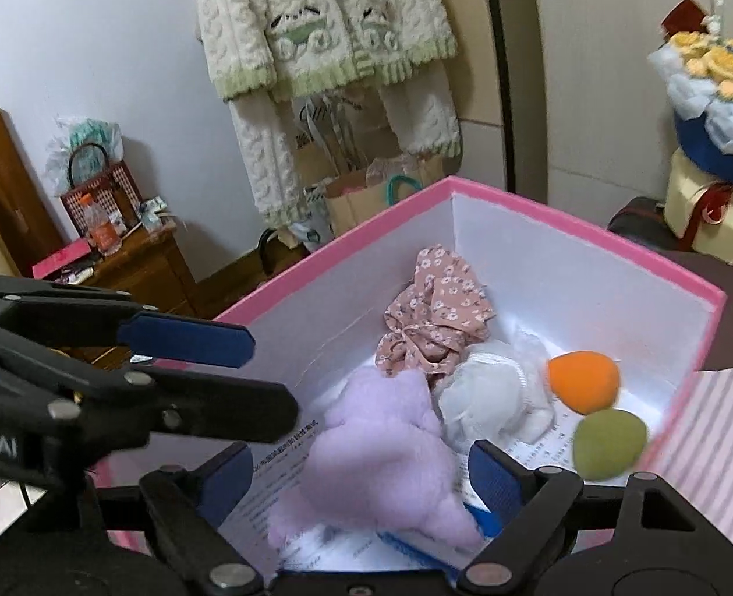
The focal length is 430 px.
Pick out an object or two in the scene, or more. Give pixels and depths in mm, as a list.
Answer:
- pink box (558, 214): 246 mm

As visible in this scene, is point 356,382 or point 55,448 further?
point 356,382

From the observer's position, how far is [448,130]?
1101mm

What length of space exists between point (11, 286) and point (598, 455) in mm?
310

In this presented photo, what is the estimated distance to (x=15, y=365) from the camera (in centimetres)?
7.8

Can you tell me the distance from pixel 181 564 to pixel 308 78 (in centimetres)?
89.8

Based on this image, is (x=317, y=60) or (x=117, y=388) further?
(x=317, y=60)

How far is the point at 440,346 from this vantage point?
0.271 metres

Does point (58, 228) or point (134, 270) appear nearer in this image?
point (134, 270)

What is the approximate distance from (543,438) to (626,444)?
58 millimetres

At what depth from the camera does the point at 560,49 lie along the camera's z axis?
27.44 inches

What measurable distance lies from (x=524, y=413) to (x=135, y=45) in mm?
1417

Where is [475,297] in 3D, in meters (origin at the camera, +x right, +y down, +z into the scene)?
(0.068, -0.001, 0.267)

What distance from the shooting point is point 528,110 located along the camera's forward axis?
94.5cm

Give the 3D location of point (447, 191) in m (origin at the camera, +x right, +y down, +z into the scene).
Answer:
(0.058, -0.077, 0.305)

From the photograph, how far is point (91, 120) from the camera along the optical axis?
1.004m

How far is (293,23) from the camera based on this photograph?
73.0cm

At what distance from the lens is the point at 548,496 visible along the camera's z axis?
8.0 cm
